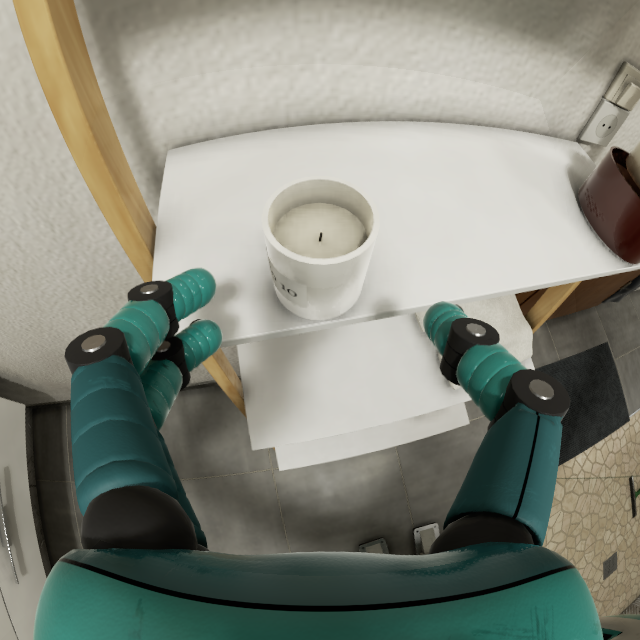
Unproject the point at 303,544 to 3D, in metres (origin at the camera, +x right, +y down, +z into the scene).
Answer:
(-0.059, 0.798, 0.968)

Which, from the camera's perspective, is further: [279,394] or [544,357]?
[544,357]

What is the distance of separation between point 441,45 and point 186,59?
23.6 centimetres

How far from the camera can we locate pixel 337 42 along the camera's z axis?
0.214 m

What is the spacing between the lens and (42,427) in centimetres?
105.7

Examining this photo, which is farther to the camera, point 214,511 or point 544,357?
point 544,357

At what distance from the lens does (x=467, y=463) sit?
3.568ft

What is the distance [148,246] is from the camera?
223 millimetres

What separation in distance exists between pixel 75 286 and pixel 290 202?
0.479m

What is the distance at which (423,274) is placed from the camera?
0.749ft

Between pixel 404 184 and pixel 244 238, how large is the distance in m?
0.147

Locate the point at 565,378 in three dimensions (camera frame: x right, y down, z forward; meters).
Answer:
(1.154, 0.275, 1.212)

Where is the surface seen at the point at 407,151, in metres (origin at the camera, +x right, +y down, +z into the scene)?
(0.086, -0.166, 0.284)

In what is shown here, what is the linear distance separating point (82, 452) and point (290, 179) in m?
0.263

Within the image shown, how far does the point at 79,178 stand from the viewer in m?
0.272

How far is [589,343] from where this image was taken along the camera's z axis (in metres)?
1.292

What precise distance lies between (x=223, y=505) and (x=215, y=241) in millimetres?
1100

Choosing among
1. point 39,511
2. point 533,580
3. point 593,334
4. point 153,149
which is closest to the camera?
point 533,580

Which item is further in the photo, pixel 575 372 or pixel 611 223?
pixel 575 372

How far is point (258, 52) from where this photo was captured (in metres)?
0.211

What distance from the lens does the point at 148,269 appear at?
0.784ft

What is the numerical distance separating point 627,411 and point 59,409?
2.821 m

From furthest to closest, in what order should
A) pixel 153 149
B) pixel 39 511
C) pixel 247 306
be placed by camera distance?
pixel 39 511, pixel 153 149, pixel 247 306
